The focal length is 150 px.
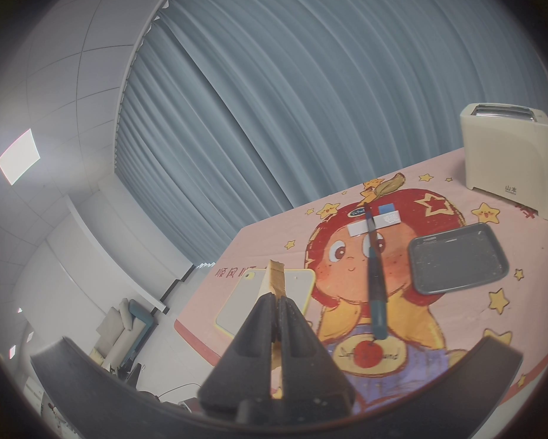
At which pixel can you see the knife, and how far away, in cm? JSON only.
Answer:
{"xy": [375, 275], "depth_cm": 17.0}

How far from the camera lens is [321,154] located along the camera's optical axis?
943 millimetres

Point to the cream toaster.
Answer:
(506, 157)

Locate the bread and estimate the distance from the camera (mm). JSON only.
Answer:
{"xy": [277, 281], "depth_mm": 106}

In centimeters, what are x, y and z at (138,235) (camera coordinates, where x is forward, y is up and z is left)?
(257.7, -33.4, 282.4)

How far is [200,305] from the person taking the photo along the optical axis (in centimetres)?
46.3

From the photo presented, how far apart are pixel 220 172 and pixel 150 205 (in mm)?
2079

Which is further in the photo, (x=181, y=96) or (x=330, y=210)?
(x=181, y=96)

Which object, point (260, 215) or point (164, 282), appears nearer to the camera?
point (260, 215)

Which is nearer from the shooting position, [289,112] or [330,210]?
[330,210]

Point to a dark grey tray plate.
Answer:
(456, 257)

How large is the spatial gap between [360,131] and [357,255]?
2.675 feet

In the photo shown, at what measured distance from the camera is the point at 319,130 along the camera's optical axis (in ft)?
2.71

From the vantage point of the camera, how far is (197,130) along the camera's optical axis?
112.7cm

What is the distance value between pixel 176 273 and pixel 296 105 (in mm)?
3724

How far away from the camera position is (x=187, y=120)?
3.588 ft

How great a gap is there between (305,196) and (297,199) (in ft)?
0.23

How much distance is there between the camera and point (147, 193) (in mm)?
2134

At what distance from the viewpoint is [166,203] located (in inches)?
80.54

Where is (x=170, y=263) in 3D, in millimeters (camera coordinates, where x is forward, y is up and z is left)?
(2952, -964, 2274)

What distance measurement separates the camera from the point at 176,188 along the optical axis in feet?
5.68
